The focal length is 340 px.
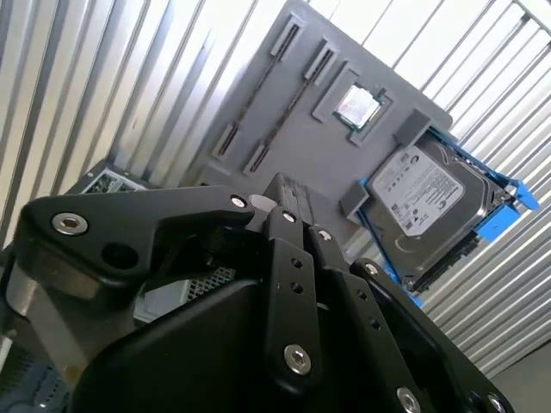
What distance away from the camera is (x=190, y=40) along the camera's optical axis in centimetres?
31.1

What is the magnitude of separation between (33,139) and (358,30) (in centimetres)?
34.4

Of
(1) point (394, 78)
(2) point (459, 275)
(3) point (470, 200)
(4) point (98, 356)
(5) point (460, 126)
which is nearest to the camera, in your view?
(4) point (98, 356)

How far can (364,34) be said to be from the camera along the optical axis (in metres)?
0.313

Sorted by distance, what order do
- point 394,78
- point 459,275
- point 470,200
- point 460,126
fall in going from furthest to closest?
point 459,275, point 460,126, point 394,78, point 470,200

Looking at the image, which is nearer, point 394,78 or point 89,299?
point 89,299

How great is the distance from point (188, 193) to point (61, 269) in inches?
1.77

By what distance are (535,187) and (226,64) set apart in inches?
15.02

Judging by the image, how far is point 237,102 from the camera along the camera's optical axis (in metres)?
0.335

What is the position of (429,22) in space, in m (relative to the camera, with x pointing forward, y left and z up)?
(0.310, -0.142, 0.169)

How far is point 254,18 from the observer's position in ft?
0.997

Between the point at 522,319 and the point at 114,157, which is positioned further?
the point at 522,319

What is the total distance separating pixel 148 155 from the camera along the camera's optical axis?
0.364 m

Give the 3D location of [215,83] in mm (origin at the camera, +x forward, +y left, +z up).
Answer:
(331, 58, 119)

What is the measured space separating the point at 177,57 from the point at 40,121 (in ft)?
0.523

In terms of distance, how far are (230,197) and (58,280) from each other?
59mm

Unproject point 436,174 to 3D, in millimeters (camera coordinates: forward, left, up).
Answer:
(288, -138, 27)

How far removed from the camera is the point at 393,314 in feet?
0.335

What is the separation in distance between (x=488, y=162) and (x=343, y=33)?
8.70 inches

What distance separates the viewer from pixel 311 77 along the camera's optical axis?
1.045 feet

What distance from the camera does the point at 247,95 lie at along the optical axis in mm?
332

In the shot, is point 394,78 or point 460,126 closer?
point 394,78

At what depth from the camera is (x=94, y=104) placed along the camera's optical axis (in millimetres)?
336
